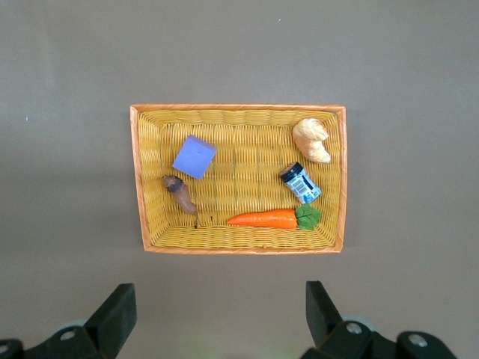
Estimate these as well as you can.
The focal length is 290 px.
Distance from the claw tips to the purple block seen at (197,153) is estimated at 15.5 in.
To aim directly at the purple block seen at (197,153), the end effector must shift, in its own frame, up.
